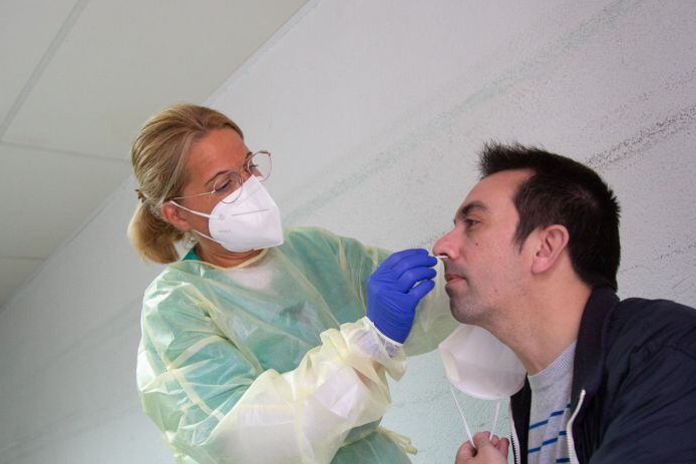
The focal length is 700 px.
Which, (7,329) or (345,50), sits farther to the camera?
(7,329)

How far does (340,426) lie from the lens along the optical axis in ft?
3.54

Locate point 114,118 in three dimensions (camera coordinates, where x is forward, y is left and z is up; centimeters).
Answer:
(277, 91, 44)

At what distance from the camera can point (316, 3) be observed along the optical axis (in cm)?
230

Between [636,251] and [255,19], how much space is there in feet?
4.98

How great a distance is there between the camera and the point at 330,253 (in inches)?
59.3

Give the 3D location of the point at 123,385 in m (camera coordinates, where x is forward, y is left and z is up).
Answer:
(3.22, 1.04, -0.71)

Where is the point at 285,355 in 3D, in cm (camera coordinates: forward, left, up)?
(131, 12, -23)

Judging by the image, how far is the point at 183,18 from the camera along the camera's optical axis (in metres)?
2.27

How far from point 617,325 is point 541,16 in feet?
2.65

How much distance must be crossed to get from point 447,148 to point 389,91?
29 cm

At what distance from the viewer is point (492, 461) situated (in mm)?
1015

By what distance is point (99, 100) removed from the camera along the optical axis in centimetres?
262

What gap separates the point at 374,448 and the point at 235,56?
171 cm

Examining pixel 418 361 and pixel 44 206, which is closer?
pixel 418 361

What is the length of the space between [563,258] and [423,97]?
32.2 inches

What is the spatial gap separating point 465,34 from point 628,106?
0.49m

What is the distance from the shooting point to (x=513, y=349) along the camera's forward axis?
117 cm

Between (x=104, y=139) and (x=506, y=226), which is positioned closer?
(x=506, y=226)

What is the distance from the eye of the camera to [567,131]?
150cm

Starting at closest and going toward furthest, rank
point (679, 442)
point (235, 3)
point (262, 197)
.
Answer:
point (679, 442)
point (262, 197)
point (235, 3)

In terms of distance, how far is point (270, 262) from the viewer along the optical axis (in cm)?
144

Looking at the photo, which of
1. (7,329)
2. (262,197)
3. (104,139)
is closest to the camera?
(262,197)
